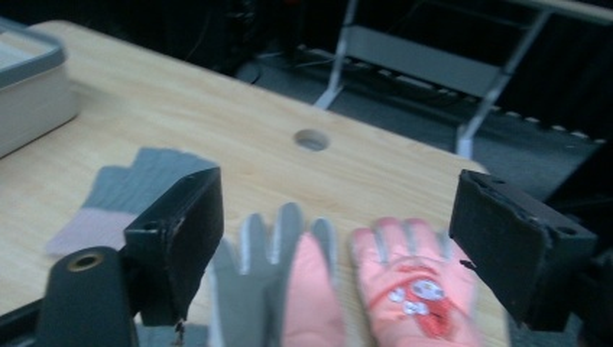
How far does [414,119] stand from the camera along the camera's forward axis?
1.71 m

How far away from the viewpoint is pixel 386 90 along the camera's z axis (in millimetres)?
1897

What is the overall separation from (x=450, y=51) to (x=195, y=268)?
5.634ft

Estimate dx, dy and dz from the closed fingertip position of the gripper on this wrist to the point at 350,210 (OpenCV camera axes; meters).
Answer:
(0.042, 0.036, 0.247)

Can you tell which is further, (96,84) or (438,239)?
(96,84)

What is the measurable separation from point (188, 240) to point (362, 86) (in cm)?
192.7

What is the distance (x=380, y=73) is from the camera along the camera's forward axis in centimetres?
205.0

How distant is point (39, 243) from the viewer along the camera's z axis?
272mm

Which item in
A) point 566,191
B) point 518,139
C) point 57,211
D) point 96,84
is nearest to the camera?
point 57,211

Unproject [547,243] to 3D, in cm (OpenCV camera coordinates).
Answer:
(4.8, 1.4, 6.1)

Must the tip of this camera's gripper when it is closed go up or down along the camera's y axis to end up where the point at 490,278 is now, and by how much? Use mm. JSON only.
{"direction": "down", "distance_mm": 20}

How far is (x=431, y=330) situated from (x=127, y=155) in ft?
1.17

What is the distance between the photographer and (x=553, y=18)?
153.3 centimetres

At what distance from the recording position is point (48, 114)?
357 millimetres

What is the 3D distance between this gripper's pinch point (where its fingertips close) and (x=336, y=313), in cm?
14.2

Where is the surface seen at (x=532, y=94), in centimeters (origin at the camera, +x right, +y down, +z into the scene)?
(130.7, -45.2, 179.7)

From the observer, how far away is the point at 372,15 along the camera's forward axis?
1549mm

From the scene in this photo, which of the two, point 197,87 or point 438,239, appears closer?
point 438,239

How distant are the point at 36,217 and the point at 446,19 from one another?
165.3cm

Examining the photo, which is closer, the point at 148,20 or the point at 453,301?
the point at 453,301

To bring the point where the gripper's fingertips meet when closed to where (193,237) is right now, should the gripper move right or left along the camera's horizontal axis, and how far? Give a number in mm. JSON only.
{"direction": "left", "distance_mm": 35}

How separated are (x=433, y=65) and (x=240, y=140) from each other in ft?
4.41

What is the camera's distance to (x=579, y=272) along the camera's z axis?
6.2 centimetres

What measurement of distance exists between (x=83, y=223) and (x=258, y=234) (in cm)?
16.6

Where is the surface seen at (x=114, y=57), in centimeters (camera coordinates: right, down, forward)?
(-32.0, -19.5, 52.3)

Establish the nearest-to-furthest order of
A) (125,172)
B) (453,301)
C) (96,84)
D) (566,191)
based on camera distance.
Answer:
(453,301) < (125,172) < (96,84) < (566,191)

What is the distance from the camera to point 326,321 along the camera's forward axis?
215 mm
